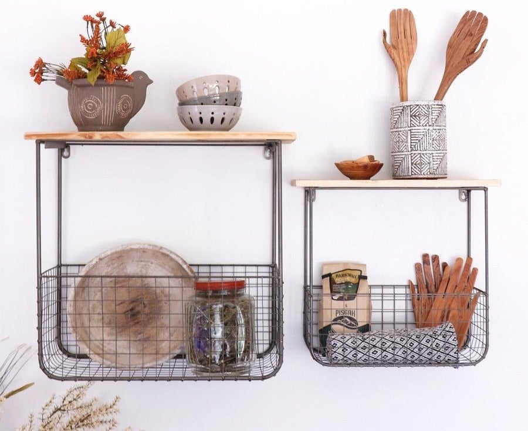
the dried orange flower arrangement max extent (feet): 0.6
width across the glass jar with red lid (feet): 0.4
the wire mesh basket at 142,362 depth from viewpoint (feet): 5.8
